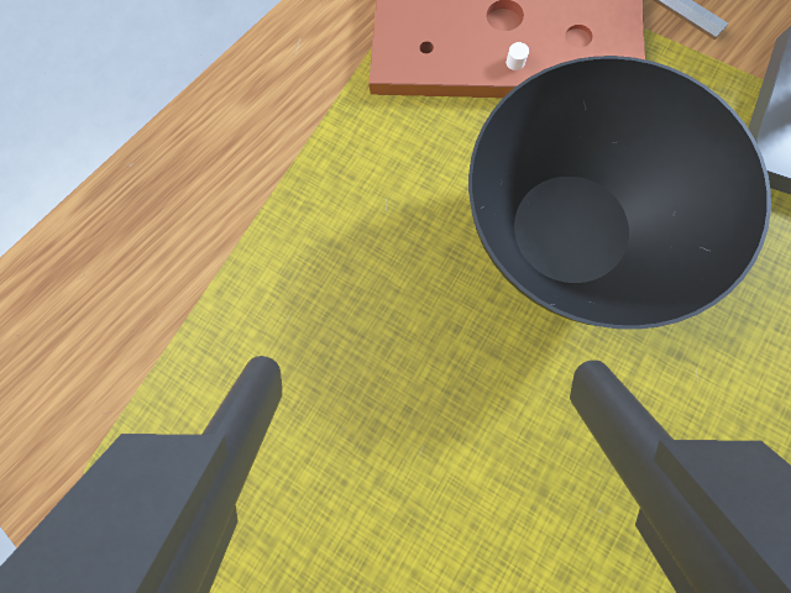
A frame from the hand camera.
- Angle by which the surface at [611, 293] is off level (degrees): 54
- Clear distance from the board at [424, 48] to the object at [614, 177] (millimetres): 40
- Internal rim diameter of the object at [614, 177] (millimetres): 122
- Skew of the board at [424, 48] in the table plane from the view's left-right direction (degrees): 4
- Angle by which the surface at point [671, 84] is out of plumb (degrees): 11
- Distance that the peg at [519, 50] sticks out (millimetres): 9
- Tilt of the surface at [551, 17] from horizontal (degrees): 0
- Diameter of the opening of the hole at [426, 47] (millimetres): 9
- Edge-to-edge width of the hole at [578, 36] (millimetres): 16
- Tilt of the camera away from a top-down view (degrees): 11
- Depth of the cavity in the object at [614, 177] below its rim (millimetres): 55
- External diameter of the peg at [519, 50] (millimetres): 11
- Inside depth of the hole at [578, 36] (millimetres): 3
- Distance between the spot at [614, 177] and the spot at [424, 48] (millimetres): 139
